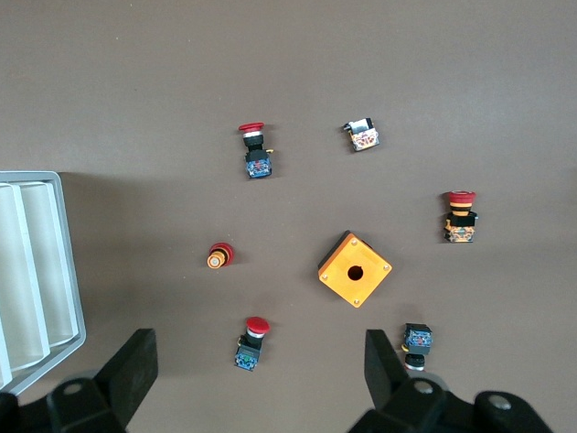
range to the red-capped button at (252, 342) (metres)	0.55
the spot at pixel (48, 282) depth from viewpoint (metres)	0.53
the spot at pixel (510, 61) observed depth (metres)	0.50
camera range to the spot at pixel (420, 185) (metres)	0.53
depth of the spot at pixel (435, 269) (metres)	0.55
